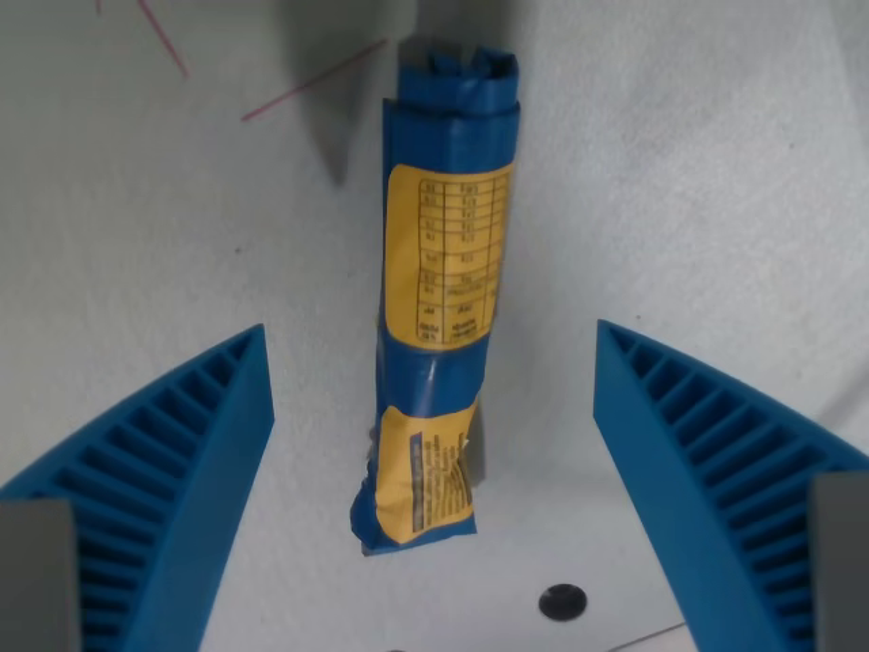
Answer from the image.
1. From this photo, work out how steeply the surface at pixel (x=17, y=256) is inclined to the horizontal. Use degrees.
0°
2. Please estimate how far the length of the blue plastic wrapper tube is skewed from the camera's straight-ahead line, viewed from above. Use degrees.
7°
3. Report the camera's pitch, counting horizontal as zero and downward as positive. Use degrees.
64°
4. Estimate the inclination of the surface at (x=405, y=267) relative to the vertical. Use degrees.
56°
